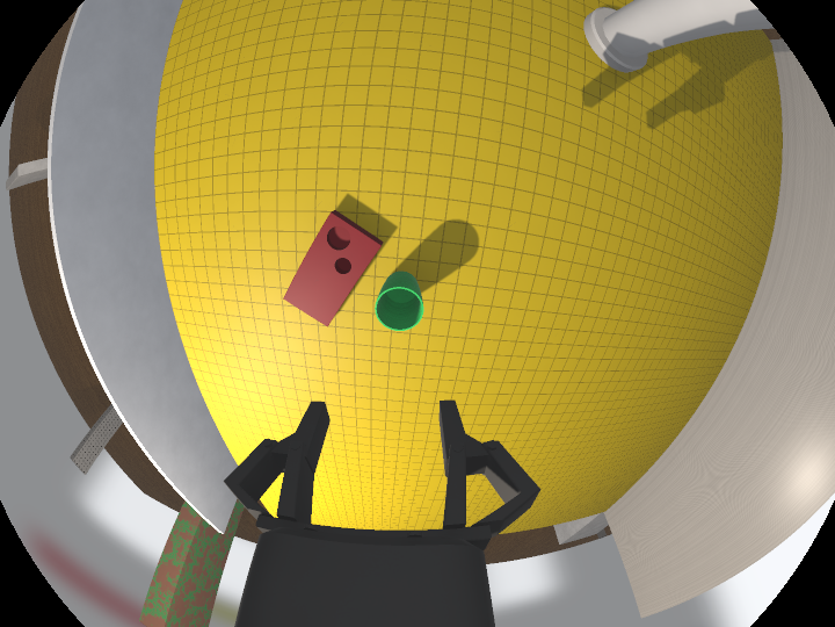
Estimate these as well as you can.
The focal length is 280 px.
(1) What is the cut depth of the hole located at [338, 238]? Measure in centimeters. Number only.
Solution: 0.9
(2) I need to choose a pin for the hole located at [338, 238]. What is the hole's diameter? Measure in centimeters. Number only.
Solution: 2.5
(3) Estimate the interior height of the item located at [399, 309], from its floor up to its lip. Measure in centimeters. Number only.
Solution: 5.4
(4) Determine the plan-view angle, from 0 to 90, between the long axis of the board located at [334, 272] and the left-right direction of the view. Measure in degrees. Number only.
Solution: 54
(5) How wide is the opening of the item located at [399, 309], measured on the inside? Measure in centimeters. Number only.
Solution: 4.3
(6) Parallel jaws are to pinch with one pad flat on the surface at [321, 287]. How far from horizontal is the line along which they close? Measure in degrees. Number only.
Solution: 90
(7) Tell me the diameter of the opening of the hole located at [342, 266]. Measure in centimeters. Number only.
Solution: 1.8
